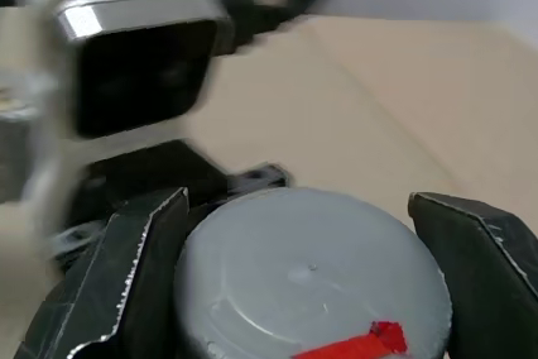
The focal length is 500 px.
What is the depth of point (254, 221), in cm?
8.8
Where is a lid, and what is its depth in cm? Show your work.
Location: (311, 298)
Edges: (178, 264), (442, 356)
Span in the image = sqrt((442 - 178)**2 + (356 - 264)**2) = 280 px
Real span ~ 4.3 cm
Distance from the camera = focal length * real span / span in the image = 500 * 4.3 / 280 = 7.7 cm
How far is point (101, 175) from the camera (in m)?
0.15
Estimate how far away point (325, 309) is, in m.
0.07
